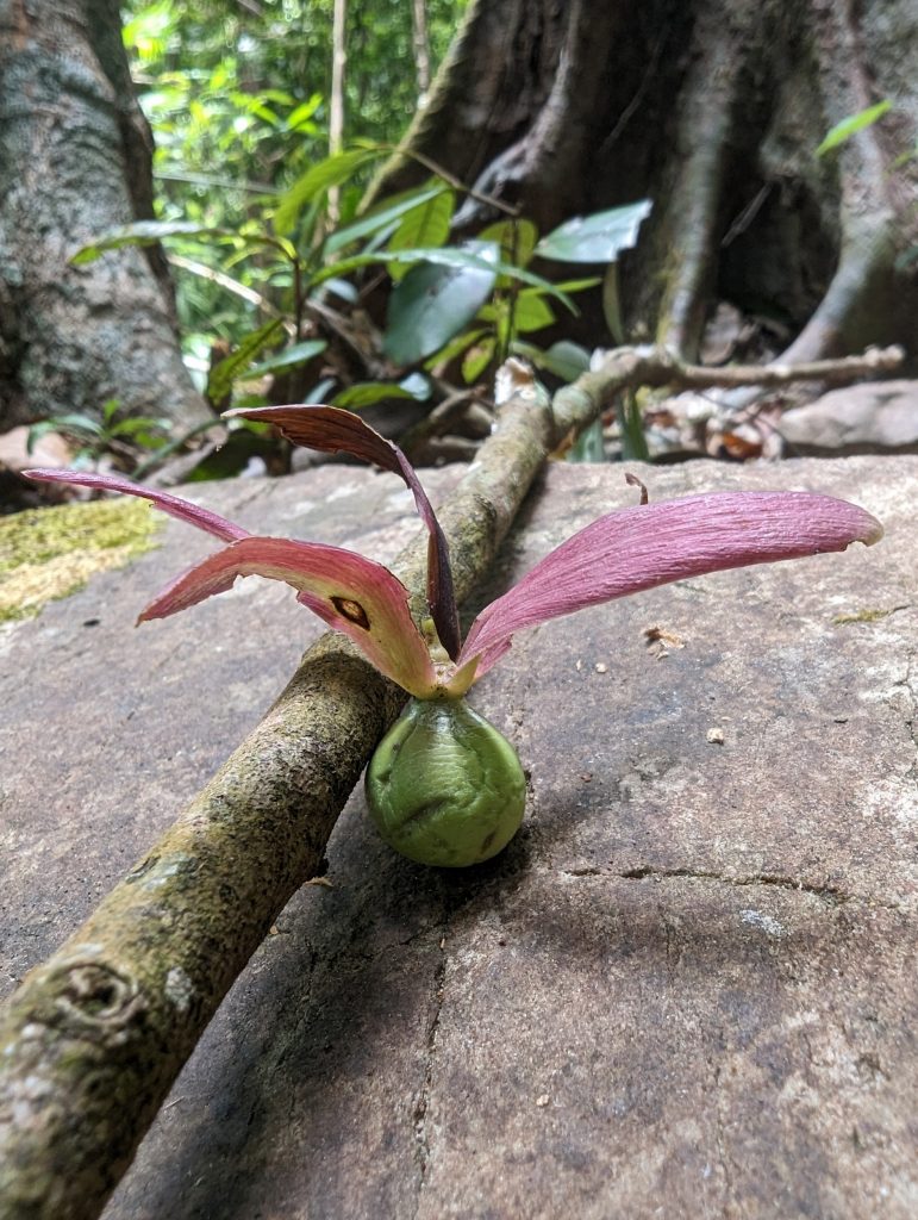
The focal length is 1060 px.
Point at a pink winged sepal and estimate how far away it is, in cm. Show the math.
Pixel: (666, 554)
Endpoints: (475, 620), (863, 510)
Size in the image = √((863 − 475)² + (620 − 510)²) = 403 px
Real size ≈ 6.1 cm
Distance = focal length × real size / size in the image = 1060 × 6.1 / 403 = 16.0 cm
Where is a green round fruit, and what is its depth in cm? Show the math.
Pixel: (445, 785)
Endpoints: (413, 699), (474, 863)
Size in the image = √((474 − 413)² + (863 − 699)²) = 175 px
Real size ≈ 2.8 cm
Distance = focal length × real size / size in the image = 1060 × 2.8 / 175 = 17.0 cm
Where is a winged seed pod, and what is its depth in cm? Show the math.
Pixel: (363, 601)
Endpoints: (144, 618), (881, 534)
Size in the image = √((881 − 144)² + (618 − 534)²) = 742 px
Real size ≈ 11.9 cm
Distance = focal length × real size / size in the image = 1060 × 11.9 / 742 = 17.0 cm
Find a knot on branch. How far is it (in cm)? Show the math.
Pixel: (95, 1001)
Endpoints: (51, 976), (133, 1021)
Size in the image = √((133 − 51)² + (1021 − 976)²) = 94 px
Real size ≈ 1.1 cm
Distance = focal length × real size / size in the image = 1060 × 1.1 / 94 = 12.4 cm
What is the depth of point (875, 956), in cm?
15.2
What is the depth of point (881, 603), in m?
0.228
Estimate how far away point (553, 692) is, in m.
0.225
